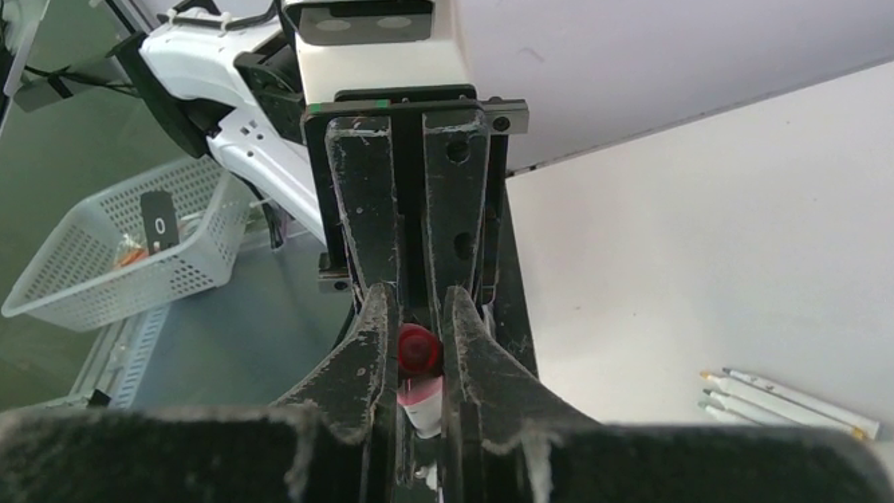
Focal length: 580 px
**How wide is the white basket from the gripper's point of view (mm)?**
Approximately 355mm.

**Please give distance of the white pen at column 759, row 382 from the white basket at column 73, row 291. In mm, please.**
Approximately 779mm.

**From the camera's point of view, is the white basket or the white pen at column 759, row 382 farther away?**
The white basket.

